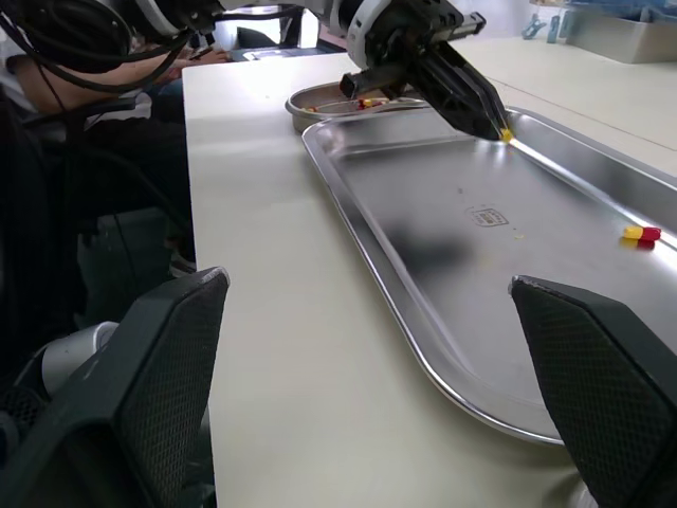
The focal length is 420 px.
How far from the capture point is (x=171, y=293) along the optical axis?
0.254 feet

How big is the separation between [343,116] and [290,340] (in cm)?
24.3

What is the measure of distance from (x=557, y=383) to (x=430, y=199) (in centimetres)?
22.5

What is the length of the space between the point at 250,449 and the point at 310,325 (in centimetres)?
6.6

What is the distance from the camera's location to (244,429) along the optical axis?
160 millimetres

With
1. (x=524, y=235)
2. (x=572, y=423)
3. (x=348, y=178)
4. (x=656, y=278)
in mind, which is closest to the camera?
(x=572, y=423)

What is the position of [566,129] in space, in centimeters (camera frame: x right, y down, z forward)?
(19.0, -10.2, 33.6)

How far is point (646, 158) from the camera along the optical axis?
0.34 m

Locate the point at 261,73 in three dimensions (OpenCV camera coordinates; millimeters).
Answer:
(-110, -267, 609)

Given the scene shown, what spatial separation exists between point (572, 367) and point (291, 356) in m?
0.13

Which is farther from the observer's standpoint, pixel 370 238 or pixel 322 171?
pixel 322 171

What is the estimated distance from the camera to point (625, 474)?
2.51 inches

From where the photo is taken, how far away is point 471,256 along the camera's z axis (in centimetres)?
24.2

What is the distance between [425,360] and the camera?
0.15 meters

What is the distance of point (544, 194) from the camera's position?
0.30m

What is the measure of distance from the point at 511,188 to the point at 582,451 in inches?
10.27

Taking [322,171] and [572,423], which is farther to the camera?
[322,171]

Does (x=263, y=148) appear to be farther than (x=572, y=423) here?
Yes

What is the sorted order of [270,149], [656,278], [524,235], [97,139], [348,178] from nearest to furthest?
[656,278] → [524,235] → [348,178] → [270,149] → [97,139]

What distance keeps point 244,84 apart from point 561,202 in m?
0.44

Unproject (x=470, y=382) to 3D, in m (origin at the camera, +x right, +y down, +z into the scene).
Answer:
(0.047, 0.045, 0.145)

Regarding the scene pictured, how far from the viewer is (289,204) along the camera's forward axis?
0.30 meters

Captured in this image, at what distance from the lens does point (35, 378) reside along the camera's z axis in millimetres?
314
